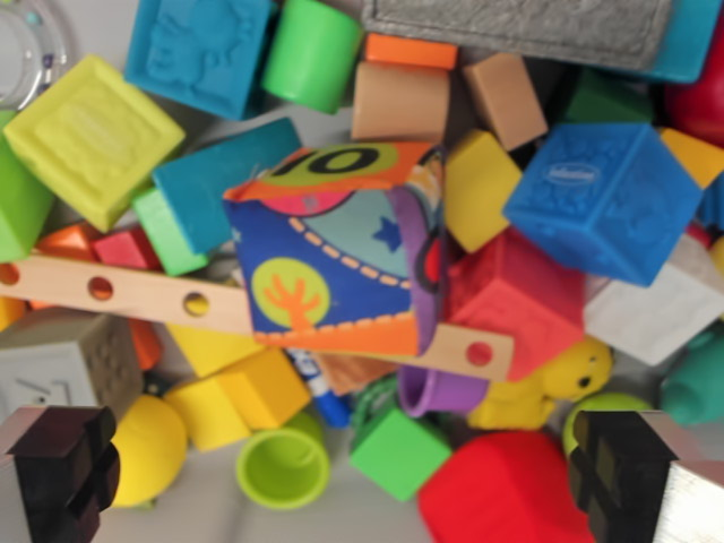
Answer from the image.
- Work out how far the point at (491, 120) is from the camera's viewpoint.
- That's 28.2 cm.
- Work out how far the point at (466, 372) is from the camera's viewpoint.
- That's 30.1 cm.
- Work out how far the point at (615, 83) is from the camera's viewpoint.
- That's 29.7 cm.
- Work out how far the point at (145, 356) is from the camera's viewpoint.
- That's 33.7 cm.
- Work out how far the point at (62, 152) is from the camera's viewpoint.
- That's 25.9 cm.
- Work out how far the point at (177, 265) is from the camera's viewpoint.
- That's 29.5 cm.
